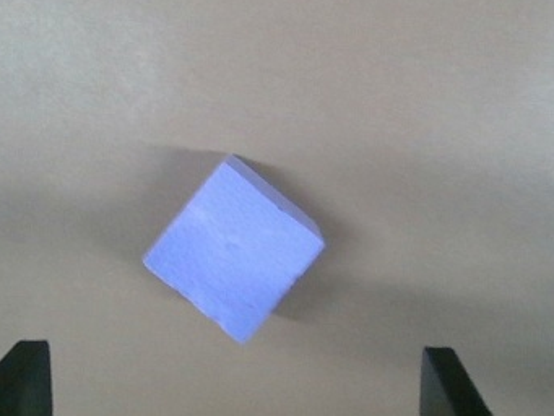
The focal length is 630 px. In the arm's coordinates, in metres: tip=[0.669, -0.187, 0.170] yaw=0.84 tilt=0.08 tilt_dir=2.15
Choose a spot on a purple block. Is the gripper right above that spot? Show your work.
Purple block: at (236, 247)
Spot straight below the gripper: (248, 278)
Gap right in the image ≈ -0.005 m
Gap up in the image ≈ 0.014 m
Image right, in the arm's axes = (cos(yaw), sin(yaw)) = (cos(0.84), sin(0.84)) = (0.667, 0.745)
Image up, in the arm's axes = (-sin(yaw), cos(yaw)) = (-0.745, 0.667)
Move = gap right × image right + gap up × image up = -0.005 × (0.667, 0.745) + 0.014 × (-0.745, 0.667) = (-0.014, 0.006) m
Target = tip + move = (0.669, -0.187) + (-0.014, 0.006) = (0.655, -0.181) m
Distance to move = √((-0.014)² + 0.006²) = 0.015 m
Lined up (within 0.02 m)? 0.015 < 0.02, so yes
